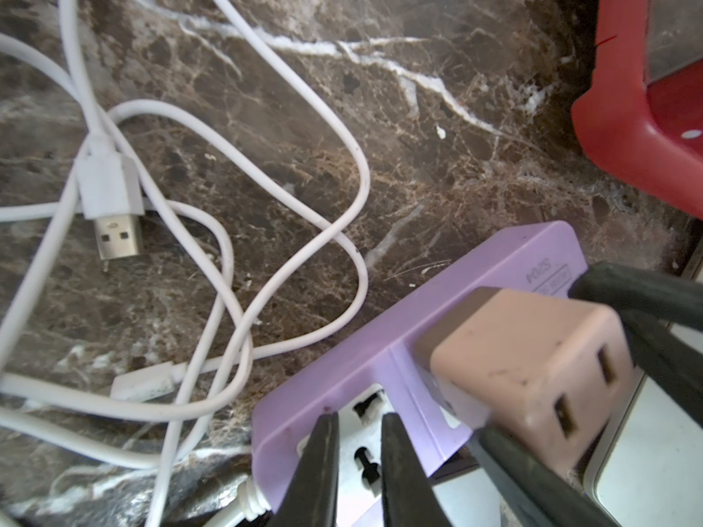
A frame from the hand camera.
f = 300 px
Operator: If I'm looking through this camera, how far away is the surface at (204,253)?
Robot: About 4.2 in from the camera.
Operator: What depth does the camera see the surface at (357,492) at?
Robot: 3.9 in from the camera.
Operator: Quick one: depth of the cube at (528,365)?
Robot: About 2.7 in from the camera.
